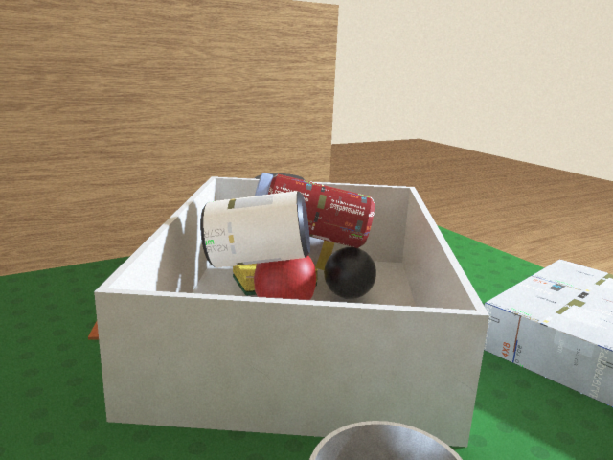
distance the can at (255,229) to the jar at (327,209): 11 cm
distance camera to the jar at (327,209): 63 cm
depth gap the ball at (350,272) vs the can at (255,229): 9 cm
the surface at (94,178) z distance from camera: 102 cm
